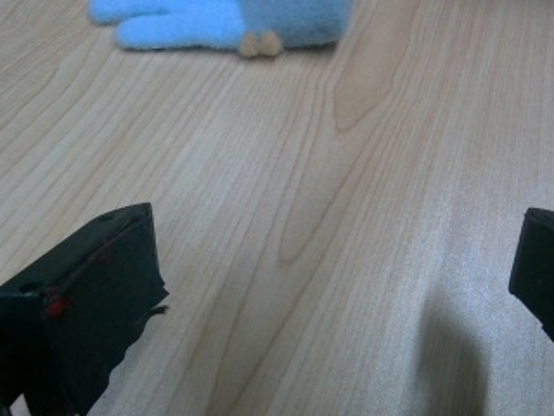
Prompt: i need the depth for the surface at (270, 136)
Give it in inches. Just the number.
Response: 6

Prompt: What's the range from the camera to the surface at (288, 274)? Give it in inches. Just the number.
Response: 5

Prompt: What's the depth of the surface at (457, 368) in this frame? Give it in inches. Just the number.
Response: 4

